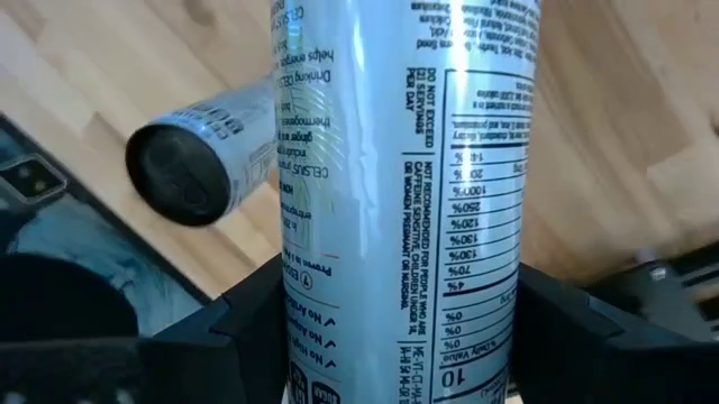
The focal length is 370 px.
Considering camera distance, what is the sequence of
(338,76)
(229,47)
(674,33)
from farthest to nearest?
(229,47), (674,33), (338,76)

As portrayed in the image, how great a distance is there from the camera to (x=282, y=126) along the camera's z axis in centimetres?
7.4

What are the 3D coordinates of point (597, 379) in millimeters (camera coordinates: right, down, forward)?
(40, 31, 63)

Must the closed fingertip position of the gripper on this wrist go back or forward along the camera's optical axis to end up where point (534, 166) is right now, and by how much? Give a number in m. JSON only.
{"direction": "forward", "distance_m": 0.182}

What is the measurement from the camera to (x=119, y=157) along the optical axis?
374 millimetres

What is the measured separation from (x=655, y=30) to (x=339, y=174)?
0.273 m

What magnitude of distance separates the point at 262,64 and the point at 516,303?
0.280 metres

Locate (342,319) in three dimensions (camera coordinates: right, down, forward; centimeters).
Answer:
(-0.5, 2.2, 6.9)

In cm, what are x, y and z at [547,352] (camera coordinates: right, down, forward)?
(3.8, 3.2, 7.6)

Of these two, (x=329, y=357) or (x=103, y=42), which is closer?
(x=329, y=357)

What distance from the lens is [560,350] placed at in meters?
0.072

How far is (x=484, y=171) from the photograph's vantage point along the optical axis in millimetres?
67

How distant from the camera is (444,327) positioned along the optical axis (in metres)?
0.069

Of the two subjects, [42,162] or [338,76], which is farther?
[42,162]

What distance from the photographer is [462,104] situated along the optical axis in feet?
0.207

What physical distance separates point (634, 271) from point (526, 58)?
0.299 m

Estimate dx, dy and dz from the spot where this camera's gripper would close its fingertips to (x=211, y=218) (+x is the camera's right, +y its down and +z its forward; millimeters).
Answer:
(-87, -11, 71)

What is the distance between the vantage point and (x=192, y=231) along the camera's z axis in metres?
0.401

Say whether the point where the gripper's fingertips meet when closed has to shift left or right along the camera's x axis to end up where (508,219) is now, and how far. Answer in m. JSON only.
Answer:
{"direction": "right", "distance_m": 0.018}

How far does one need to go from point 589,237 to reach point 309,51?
321 mm

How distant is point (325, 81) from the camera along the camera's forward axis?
0.211 ft

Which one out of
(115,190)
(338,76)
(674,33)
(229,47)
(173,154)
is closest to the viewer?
(338,76)

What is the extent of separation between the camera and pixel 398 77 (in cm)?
6.1

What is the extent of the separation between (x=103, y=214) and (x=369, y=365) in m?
0.462

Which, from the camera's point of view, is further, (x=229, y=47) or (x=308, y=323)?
(x=229, y=47)

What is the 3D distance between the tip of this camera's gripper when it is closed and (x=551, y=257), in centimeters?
26.8

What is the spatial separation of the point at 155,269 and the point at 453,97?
48.1cm
